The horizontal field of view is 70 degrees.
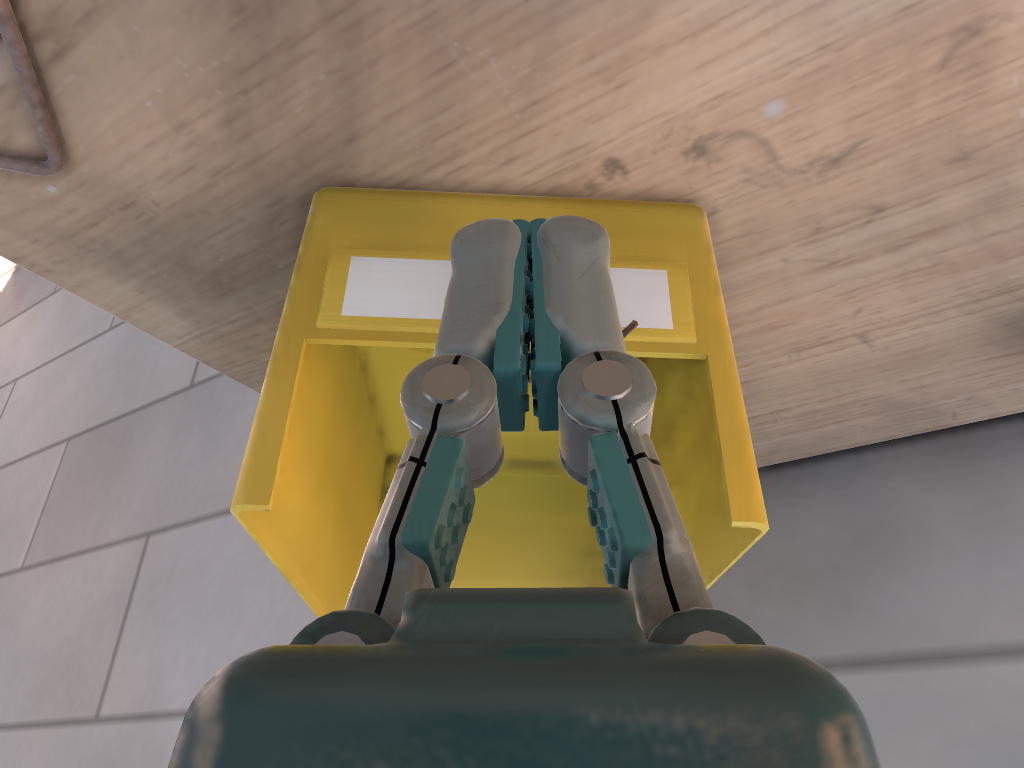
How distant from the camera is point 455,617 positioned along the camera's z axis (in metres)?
0.066

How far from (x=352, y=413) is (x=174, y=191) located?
12.4 cm

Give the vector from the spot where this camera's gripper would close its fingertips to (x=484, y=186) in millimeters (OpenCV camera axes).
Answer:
(-13, -57, 142)

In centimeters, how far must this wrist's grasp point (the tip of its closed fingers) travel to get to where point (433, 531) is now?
5.0

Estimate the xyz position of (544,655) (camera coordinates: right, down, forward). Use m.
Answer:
(0.003, 0.023, 0.061)

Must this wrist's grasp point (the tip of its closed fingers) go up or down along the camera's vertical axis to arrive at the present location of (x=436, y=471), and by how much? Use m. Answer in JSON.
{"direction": "down", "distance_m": 0.025}

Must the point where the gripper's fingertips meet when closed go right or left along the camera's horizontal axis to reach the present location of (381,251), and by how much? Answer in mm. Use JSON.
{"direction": "left", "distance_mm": 47}

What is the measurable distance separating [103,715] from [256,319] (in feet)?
2.066

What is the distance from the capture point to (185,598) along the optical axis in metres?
0.756

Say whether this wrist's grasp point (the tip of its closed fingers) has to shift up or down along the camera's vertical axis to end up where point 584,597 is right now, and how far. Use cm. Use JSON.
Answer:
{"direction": "down", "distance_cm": 3.4}

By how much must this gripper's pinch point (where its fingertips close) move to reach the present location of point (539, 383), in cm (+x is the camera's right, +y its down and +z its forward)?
(0.1, 1.5, -1.8)

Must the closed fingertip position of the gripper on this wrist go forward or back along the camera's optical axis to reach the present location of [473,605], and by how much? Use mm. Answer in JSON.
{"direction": "back", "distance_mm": 53}

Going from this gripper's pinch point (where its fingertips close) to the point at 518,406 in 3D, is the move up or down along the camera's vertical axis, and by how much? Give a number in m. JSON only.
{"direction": "down", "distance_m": 0.018}

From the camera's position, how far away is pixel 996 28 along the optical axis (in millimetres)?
206

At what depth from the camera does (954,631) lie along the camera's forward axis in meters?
0.374

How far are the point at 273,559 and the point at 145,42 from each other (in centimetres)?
16.2

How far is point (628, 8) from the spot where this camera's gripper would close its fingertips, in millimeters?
127

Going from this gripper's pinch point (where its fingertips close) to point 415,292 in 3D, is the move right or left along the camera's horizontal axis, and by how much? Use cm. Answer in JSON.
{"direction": "left", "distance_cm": 3.4}

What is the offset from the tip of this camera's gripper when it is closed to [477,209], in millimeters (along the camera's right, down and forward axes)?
(-15, -47, 138)

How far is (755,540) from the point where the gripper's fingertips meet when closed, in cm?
12.7
